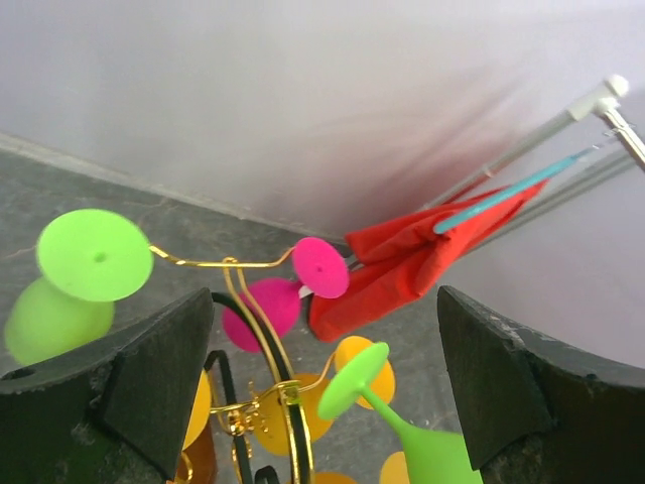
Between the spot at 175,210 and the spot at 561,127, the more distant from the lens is the spot at 175,210.
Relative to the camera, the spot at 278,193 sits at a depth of 27.8in.
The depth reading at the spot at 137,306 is 21.5in.
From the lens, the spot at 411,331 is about 35.6in away.
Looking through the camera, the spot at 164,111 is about 20.7in away.
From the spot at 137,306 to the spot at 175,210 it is 7.2in.
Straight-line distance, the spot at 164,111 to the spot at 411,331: 26.6in.
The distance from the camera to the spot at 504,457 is 3.6in.
